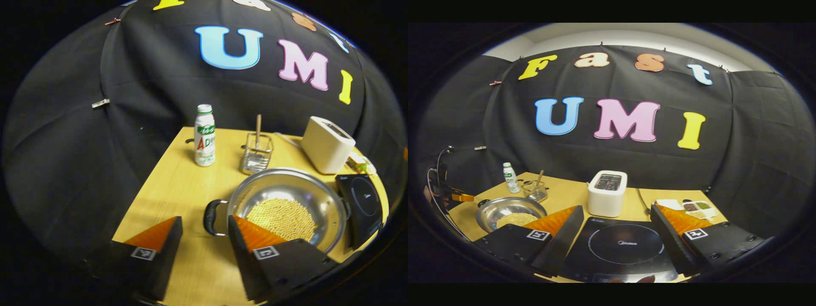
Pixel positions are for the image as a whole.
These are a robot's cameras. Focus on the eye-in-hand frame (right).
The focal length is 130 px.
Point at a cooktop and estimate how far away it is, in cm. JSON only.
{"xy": [624, 246], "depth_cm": 26.2}
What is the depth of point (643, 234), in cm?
31.2
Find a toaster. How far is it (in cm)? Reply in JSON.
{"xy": [607, 193], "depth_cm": 38.6}
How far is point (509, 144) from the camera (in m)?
0.699
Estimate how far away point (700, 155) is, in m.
0.684
